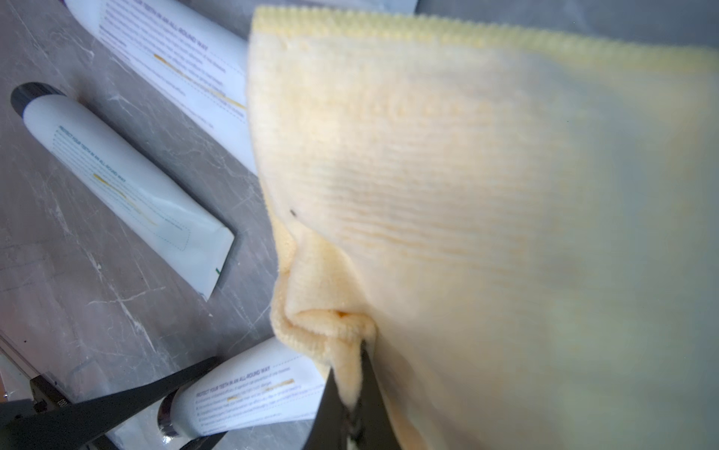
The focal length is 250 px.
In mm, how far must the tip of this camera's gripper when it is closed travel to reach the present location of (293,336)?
25

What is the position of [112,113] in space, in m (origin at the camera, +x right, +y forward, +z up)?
(-0.160, 0.168, 0.066)

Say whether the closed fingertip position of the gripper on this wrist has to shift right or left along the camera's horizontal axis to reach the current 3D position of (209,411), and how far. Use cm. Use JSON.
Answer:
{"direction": "left", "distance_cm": 7.6}

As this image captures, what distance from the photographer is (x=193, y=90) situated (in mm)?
109

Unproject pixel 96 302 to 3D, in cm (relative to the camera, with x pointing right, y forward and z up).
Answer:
(-23.6, 23.2, -7.1)

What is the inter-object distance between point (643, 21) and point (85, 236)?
0.349m

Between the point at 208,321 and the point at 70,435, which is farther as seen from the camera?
the point at 208,321

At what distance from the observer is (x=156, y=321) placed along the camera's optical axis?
7.55 inches

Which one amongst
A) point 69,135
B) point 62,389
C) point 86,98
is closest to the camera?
point 69,135

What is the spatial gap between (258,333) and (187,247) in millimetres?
62

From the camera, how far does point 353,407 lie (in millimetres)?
68

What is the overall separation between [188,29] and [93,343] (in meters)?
0.307

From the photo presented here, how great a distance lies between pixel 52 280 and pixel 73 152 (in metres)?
0.221

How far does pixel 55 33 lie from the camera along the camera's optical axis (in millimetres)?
182

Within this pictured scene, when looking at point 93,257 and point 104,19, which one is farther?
point 93,257

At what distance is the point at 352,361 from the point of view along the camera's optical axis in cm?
8.1

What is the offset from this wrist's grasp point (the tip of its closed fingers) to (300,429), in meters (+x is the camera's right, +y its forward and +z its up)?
(-0.030, 0.052, -0.064)

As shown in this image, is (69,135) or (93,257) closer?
(69,135)

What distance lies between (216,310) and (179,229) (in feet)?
0.171

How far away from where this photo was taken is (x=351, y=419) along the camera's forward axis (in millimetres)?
66

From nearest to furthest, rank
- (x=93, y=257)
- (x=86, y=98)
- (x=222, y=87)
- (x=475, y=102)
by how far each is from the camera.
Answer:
(x=475, y=102), (x=222, y=87), (x=86, y=98), (x=93, y=257)

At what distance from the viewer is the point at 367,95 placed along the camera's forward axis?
5.9 cm

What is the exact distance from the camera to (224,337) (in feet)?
0.527

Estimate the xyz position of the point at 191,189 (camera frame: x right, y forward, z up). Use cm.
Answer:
(-9.4, 14.9, 1.6)

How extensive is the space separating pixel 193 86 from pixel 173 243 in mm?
85

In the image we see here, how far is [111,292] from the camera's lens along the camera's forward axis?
0.216 meters

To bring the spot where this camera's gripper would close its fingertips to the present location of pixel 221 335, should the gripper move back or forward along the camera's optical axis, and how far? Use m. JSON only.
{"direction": "forward", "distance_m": 0.067}
